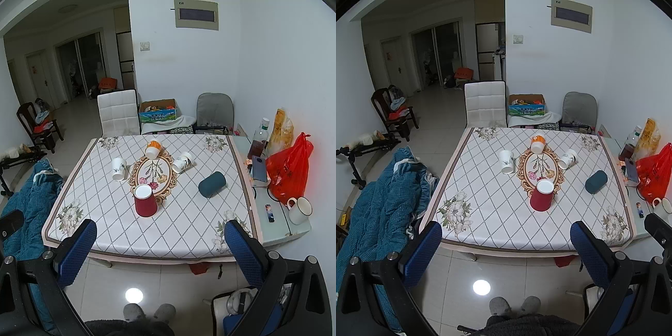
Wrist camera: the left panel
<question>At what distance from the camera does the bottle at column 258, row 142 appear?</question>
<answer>27.5 inches</answer>
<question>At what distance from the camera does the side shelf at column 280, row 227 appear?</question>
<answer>19.2 inches</answer>
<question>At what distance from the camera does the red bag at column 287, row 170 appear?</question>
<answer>20.6 inches</answer>
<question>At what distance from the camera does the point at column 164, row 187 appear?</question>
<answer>25.6 inches</answer>
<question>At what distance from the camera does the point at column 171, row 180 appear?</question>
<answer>26.6 inches</answer>
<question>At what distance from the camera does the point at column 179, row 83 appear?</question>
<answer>53.5 inches</answer>
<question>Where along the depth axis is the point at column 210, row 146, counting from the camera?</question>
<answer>33.3 inches</answer>
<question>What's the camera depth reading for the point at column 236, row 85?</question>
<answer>51.3 inches</answer>
